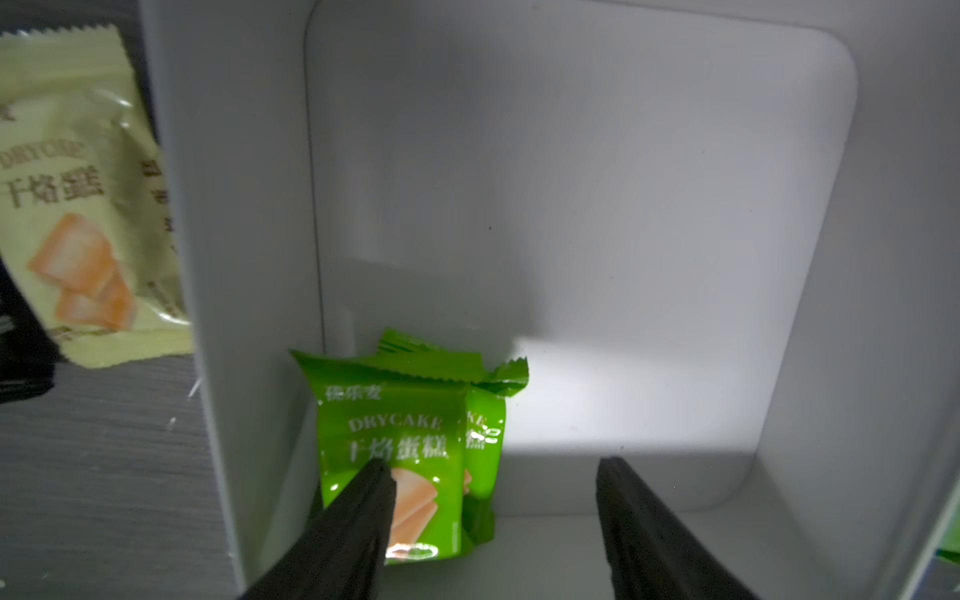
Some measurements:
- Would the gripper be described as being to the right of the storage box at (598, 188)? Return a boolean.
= false
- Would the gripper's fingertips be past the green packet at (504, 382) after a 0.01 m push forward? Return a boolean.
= false
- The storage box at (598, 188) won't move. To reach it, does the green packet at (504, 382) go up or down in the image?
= up
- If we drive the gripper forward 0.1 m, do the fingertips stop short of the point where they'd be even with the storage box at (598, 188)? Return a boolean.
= false
